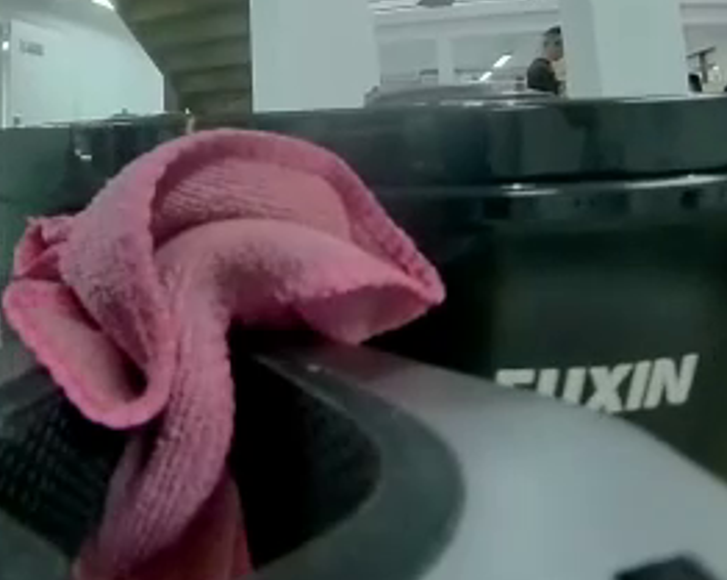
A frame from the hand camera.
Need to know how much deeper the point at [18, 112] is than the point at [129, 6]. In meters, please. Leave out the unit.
0.43
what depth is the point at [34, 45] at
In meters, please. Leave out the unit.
2.35
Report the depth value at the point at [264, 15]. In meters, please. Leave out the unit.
1.04
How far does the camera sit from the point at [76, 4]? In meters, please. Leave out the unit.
2.66
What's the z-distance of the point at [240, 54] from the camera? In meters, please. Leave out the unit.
2.50
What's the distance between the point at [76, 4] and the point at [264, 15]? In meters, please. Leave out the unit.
3.39
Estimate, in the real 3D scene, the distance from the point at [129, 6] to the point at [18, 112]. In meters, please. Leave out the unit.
1.48
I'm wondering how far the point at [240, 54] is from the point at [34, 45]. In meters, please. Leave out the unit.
1.97
